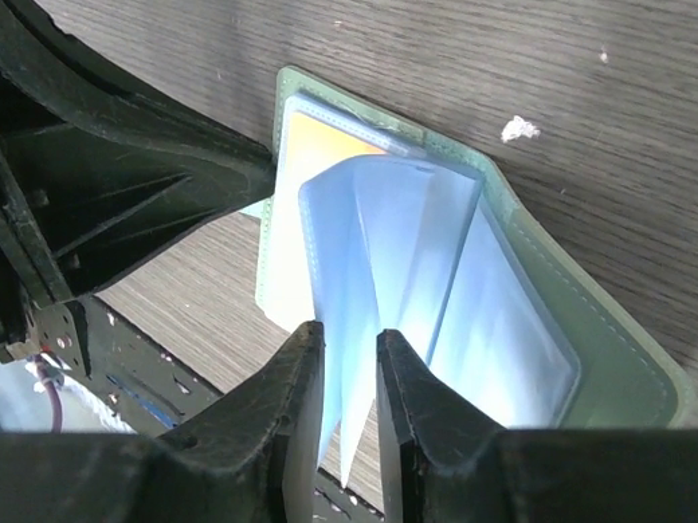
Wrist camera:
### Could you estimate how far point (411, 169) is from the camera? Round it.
0.16 meters

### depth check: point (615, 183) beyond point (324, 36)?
no

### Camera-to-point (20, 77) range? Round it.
0.12 meters

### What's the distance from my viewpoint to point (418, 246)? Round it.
0.16 meters

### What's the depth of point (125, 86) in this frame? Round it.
0.16 meters

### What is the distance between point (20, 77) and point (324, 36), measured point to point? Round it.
0.09 meters

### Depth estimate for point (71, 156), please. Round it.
0.15 meters

